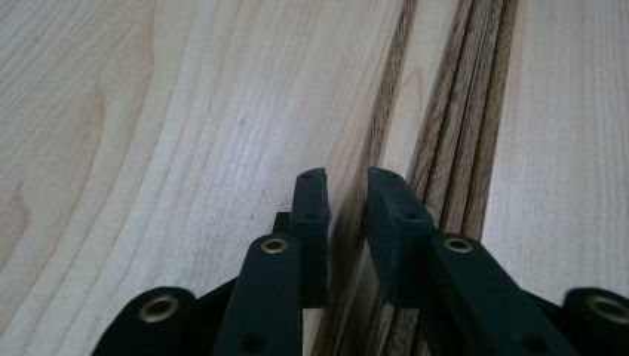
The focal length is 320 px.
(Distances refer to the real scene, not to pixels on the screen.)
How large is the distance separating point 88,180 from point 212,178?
47 mm

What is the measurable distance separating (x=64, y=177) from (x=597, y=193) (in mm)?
194

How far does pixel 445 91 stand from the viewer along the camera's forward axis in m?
0.129

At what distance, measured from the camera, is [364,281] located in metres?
0.088

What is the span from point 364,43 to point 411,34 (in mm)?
22

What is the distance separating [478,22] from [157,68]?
0.471 feet

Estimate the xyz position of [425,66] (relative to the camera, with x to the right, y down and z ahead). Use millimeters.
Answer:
(48, -48, 136)

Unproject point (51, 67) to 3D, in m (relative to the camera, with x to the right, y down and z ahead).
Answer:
(-0.117, -0.049, 0.142)

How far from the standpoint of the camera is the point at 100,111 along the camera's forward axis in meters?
0.132

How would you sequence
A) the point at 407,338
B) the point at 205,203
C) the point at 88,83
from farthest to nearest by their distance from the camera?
the point at 88,83 > the point at 205,203 > the point at 407,338

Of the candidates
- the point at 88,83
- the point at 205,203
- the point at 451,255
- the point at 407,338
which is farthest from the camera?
the point at 88,83

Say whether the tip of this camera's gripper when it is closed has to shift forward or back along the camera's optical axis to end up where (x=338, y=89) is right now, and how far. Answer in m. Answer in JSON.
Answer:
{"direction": "forward", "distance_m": 0.021}

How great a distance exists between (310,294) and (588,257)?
94mm

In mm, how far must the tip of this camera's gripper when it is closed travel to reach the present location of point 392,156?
25

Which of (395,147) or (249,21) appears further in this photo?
(249,21)

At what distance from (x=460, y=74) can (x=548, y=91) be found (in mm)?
35

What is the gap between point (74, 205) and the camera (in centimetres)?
11.6

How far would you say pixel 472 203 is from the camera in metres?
0.110

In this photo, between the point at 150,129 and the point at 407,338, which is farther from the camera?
the point at 150,129

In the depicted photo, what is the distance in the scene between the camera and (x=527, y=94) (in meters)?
0.129

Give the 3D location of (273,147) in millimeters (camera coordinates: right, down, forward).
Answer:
(-15, -12, 123)

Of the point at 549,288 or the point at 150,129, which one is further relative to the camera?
the point at 150,129

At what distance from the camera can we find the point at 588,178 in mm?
114

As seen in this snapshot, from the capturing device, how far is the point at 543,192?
0.112 meters

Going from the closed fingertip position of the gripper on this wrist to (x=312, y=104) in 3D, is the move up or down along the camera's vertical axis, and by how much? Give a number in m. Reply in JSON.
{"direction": "up", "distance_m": 0.036}

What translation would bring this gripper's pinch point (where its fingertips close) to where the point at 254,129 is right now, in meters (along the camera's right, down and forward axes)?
(-0.034, -0.026, 0.014)

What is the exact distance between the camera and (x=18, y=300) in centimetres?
10.3
